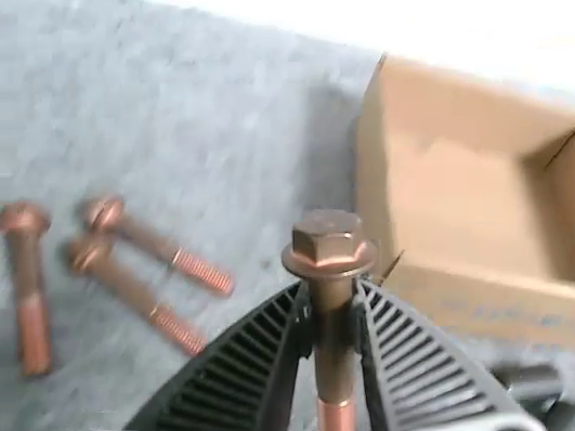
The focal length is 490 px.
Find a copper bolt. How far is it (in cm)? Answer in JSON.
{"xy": [25, 221], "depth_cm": 20.9}
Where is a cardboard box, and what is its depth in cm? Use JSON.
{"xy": [489, 205], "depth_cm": 33.4}
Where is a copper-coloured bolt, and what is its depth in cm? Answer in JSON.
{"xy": [104, 213], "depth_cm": 22.3}
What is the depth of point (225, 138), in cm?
29.5
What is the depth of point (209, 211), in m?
0.259
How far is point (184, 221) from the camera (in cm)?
25.0
